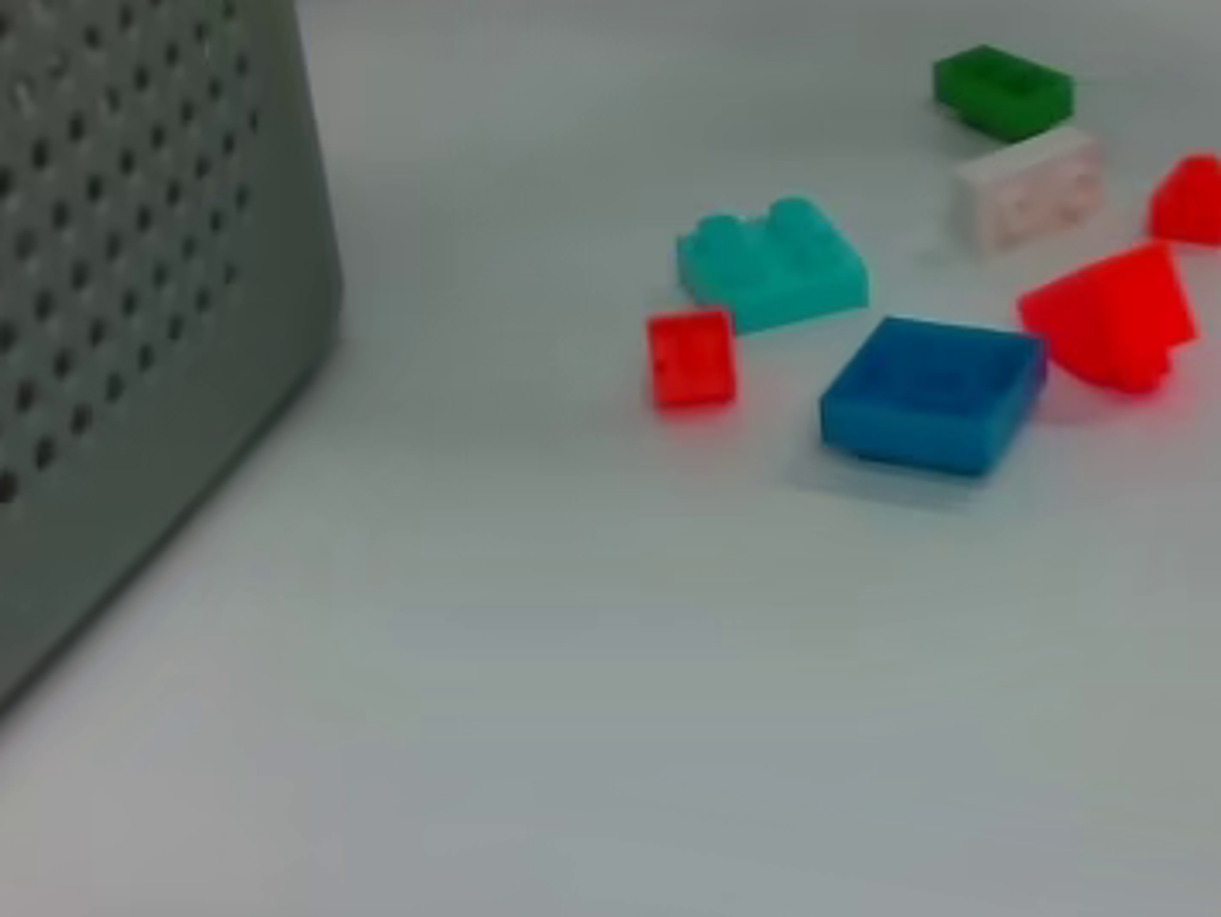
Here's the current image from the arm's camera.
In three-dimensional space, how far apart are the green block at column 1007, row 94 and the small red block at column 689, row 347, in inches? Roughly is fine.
5 in
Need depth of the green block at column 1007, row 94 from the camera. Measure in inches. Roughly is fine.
18 in
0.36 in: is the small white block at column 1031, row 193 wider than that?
yep
